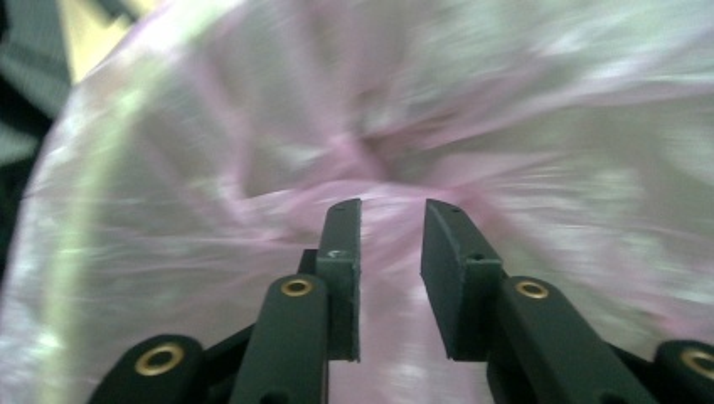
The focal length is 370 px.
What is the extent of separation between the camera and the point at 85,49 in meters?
0.29

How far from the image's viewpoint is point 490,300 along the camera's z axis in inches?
2.97
